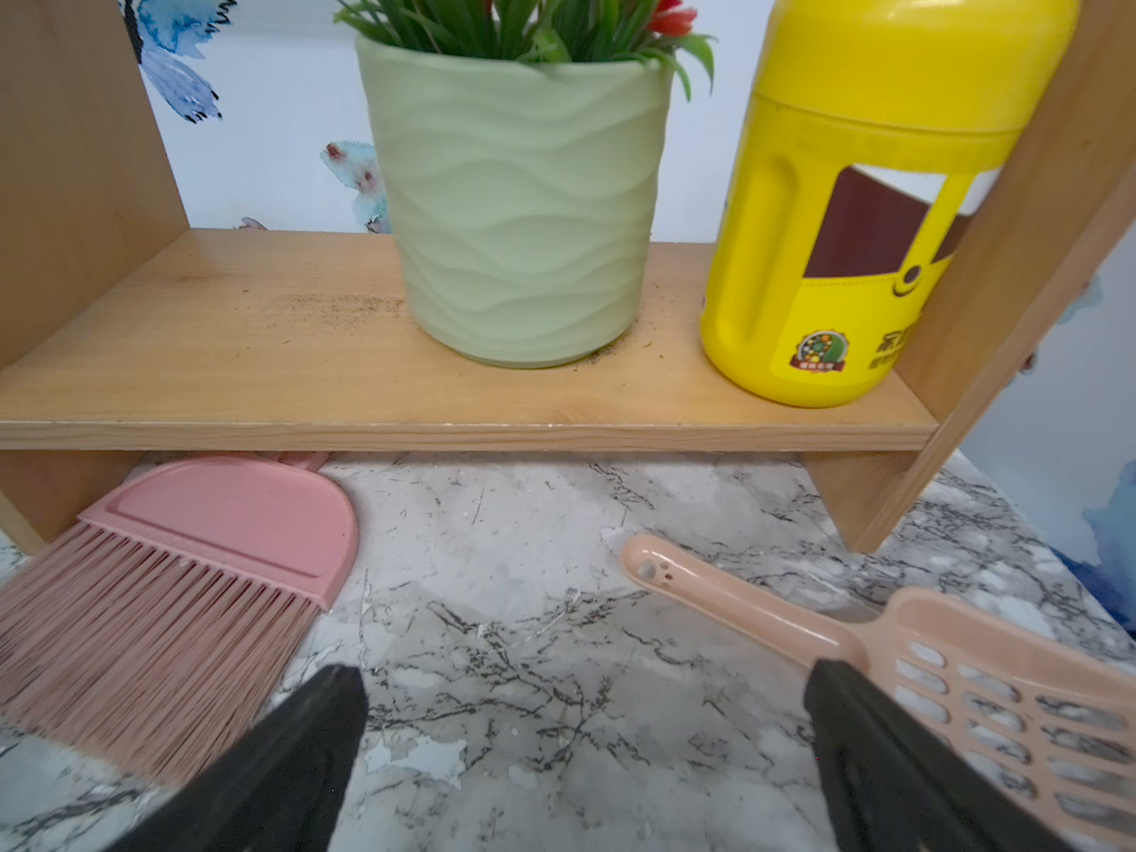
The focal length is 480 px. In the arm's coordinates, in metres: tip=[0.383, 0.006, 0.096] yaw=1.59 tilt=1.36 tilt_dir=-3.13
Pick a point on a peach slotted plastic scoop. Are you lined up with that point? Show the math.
Peach slotted plastic scoop: pixel (736, 589)
Where the gripper would land, going straight down: (558, 823)
Offset right in the picture: about 0.068 m
Offset up in the picture: about 0.067 m
Picture right, in the arm's axes = (cos(yaw), sin(yaw)) = (cos(1.59), sin(1.59)) = (-0.019, 1.000)
Picture up, in the arm's axes = (-sin(yaw), cos(yaw)) = (-1.000, -0.019)
Move = offset right * picture right + offset up * picture up = 0.068 * (-0.019, 1.000) + 0.067 * (-1.000, -0.019) = (-0.068, 0.067) m
Goal = tip + move = (0.383, 0.006) + (-0.068, 0.067) = (0.315, 0.073) m
Distance to move = sqrt((-0.068)^2 + 0.067^2) = 0.095 m
Lined up (within 0.02 m)? 0.095 >= 0.02, so no
